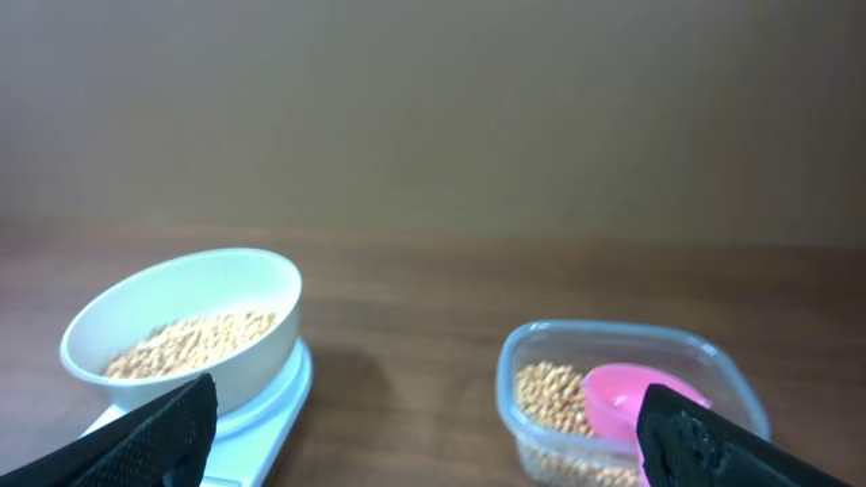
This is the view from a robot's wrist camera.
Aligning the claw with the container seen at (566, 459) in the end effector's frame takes 8cm right and 16cm down.
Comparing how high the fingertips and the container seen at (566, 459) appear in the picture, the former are higher.
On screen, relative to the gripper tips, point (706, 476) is lower.
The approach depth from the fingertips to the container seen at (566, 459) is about 12cm.
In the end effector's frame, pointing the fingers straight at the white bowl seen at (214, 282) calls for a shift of 20cm left and 13cm down.
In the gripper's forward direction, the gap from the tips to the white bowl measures 28cm.
